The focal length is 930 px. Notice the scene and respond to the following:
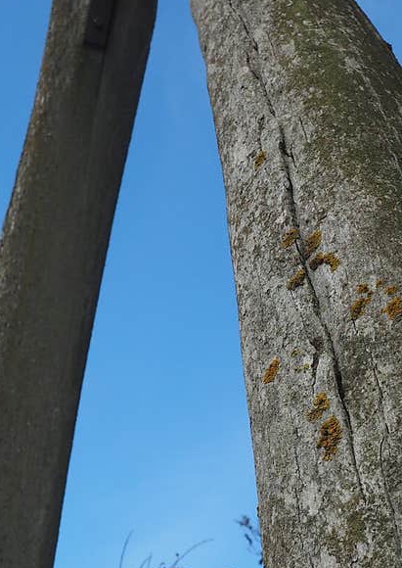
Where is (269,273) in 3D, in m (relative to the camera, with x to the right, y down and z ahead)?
(0.11, -0.02, 1.54)

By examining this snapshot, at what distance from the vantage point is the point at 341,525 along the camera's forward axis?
117 cm

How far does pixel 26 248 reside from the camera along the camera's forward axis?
446 cm

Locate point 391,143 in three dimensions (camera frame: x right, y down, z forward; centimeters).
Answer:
(33, -24, 163)

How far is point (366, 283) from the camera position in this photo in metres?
1.38

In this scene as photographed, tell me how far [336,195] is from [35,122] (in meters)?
3.62

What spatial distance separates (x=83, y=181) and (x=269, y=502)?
3635mm

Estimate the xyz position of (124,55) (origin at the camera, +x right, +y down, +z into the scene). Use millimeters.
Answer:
(-416, -1236, 5274)

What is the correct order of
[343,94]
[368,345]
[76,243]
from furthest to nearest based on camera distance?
[76,243] → [343,94] → [368,345]

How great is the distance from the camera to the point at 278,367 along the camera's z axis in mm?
1419

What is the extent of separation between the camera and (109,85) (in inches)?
204

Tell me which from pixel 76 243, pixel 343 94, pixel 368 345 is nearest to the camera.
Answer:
pixel 368 345

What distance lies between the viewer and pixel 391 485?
1147 millimetres

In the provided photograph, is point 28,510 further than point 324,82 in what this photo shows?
Yes

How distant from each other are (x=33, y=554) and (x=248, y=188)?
2588 millimetres

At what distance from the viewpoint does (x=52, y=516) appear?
3922 mm

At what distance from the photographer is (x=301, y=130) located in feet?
5.52

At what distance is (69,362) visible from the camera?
4.29 m

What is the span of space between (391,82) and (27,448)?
2.67 metres

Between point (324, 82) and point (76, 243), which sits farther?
point (76, 243)

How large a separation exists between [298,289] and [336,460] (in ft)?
1.08

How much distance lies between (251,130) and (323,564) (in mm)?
892

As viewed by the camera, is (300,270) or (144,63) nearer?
(300,270)
